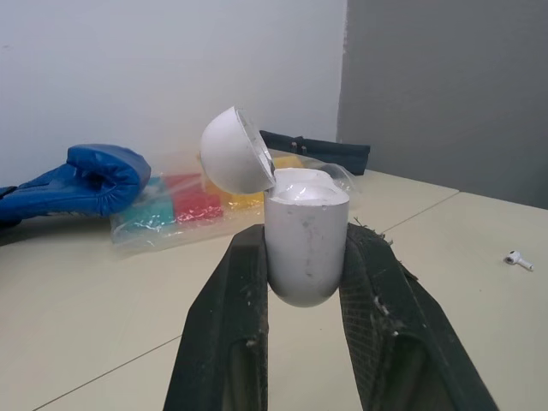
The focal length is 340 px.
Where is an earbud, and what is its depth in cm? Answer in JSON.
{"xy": [512, 259], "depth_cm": 38.1}
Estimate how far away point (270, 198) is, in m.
0.08
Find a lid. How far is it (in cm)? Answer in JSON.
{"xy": [236, 160], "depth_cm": 7.7}
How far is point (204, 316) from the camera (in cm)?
6.3
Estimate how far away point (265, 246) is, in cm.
8.4
